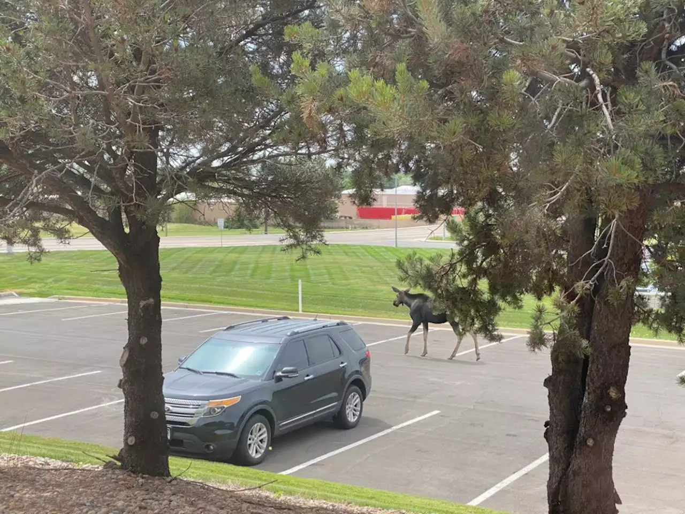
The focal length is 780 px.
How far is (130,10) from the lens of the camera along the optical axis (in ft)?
17.6

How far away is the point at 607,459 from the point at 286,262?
3459cm

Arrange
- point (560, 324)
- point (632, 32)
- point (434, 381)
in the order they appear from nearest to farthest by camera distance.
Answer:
1. point (632, 32)
2. point (560, 324)
3. point (434, 381)

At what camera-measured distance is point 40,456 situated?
318 inches

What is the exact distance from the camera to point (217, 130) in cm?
659

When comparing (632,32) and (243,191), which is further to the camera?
(243,191)

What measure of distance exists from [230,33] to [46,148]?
72.5 inches

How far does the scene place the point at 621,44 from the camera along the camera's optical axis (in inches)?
212

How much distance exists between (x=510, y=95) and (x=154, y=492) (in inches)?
173

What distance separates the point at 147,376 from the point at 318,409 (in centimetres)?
452

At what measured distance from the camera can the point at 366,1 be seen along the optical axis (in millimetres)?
5277

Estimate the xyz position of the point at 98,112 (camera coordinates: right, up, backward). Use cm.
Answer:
(-214, 127, -686)

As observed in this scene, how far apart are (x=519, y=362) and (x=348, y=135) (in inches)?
493

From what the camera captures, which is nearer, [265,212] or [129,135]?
[129,135]

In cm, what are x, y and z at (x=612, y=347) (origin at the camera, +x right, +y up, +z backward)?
(216, -72, -626)

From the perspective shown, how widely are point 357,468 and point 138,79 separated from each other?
619 centimetres

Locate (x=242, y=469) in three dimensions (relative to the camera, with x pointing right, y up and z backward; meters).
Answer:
(-1.19, -2.52, -9.30)

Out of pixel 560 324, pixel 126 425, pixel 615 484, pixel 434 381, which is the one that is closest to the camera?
pixel 560 324

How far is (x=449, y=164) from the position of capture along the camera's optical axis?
510 centimetres

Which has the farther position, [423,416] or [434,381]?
[434,381]

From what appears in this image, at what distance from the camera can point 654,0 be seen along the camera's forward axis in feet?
16.4

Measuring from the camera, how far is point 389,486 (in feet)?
30.9

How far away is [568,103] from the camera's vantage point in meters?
4.97
